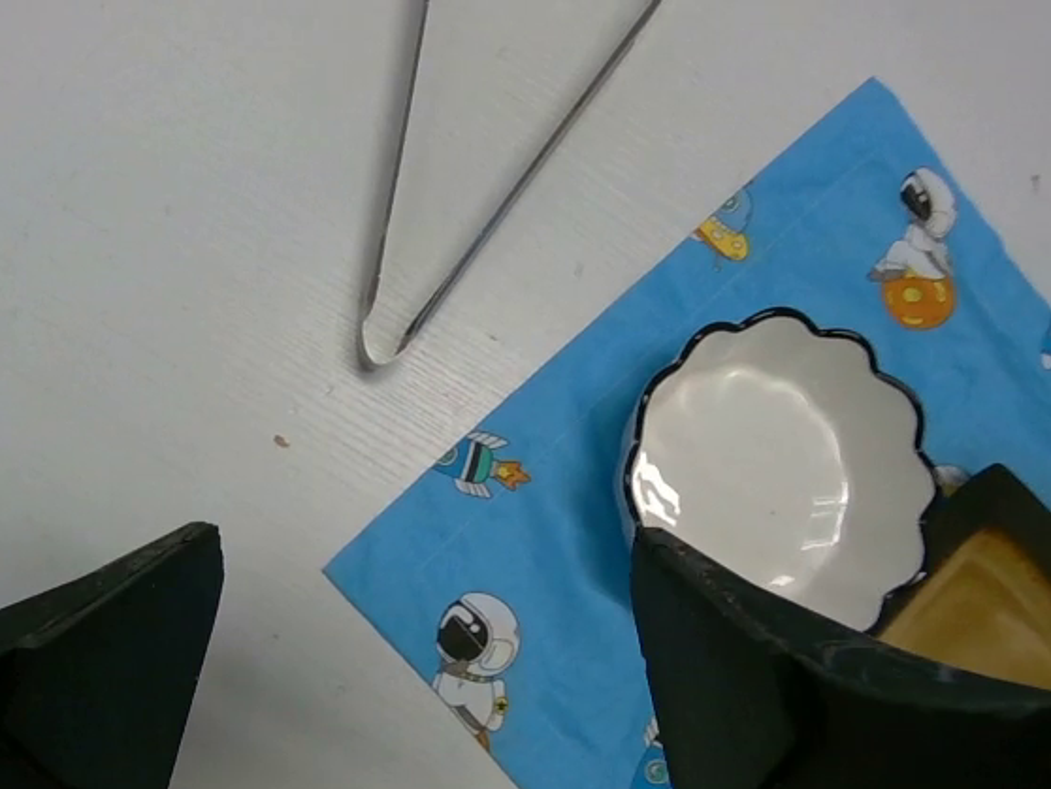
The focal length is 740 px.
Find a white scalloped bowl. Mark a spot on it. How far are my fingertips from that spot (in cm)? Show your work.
Where the fingertips would meet: pixel (422, 542), depth ≈ 14.9 cm
White scalloped bowl: pixel (775, 450), depth ≈ 33.4 cm
Forward = object depth - fingertip depth = 33.4 - 14.9 = 18.5 cm
Right of the fingertips ≈ 15.3 cm
Down from the fingertips ≈ -2.0 cm
Total distance = sqrt(forward^2 + right^2 + down^2) = sqrt(18.5^2 + 15.3^2 + (-2.0)^2) = 24.1 cm
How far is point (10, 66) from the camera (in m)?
0.298
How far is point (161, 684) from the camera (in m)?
0.119
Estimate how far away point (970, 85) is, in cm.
38.1
